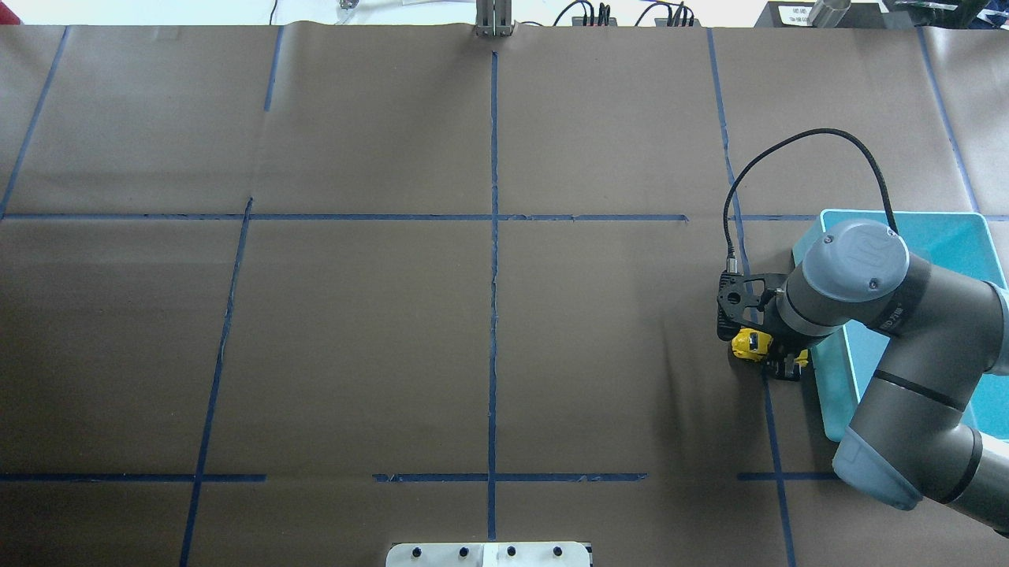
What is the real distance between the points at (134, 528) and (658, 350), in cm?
76.0
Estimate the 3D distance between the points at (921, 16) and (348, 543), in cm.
147.4
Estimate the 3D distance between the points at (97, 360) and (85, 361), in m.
0.017
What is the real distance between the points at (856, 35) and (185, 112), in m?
1.236
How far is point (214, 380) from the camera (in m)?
0.799
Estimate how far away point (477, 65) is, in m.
1.010
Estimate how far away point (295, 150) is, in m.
0.937
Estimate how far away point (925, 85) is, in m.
0.999
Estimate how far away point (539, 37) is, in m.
1.029
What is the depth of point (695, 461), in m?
0.768
